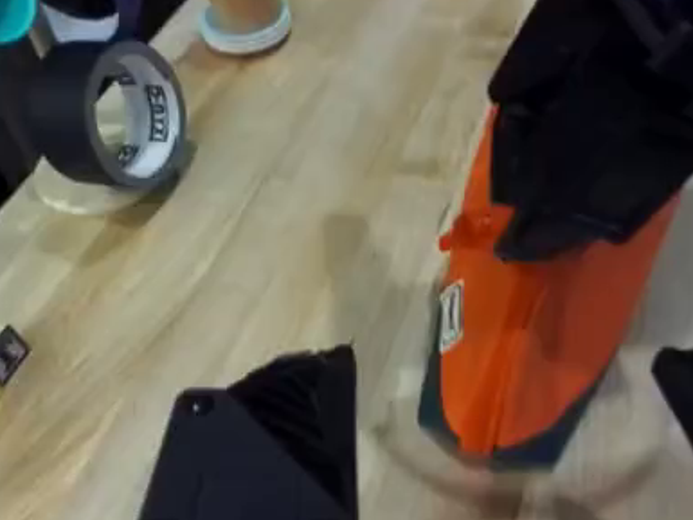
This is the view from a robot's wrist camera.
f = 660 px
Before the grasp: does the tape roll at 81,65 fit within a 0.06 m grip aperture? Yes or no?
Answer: No
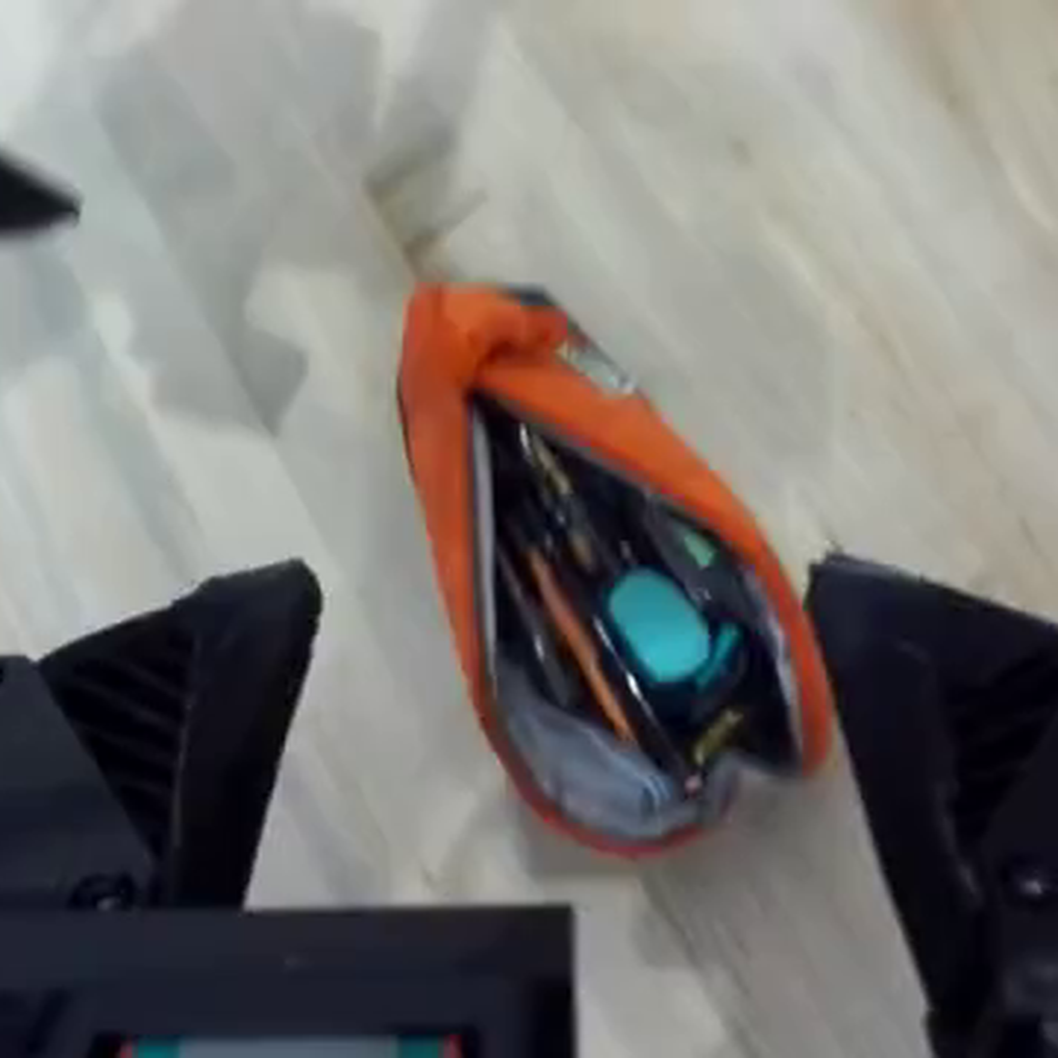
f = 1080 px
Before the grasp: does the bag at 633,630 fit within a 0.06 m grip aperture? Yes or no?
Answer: No
